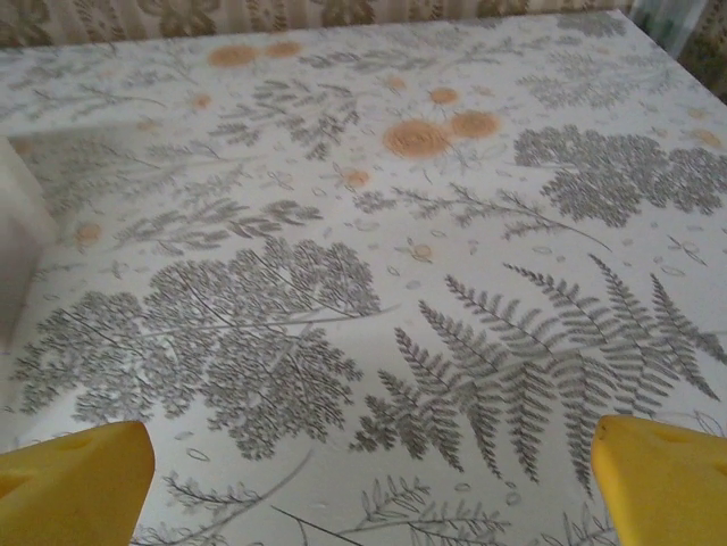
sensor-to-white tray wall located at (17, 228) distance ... 20.7 centimeters
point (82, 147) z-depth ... 28.0 centimeters
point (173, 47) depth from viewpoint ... 36.5 centimeters
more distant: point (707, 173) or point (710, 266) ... Point (707, 173)
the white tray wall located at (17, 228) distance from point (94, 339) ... 7.0 centimeters
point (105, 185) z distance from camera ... 25.6 centimeters
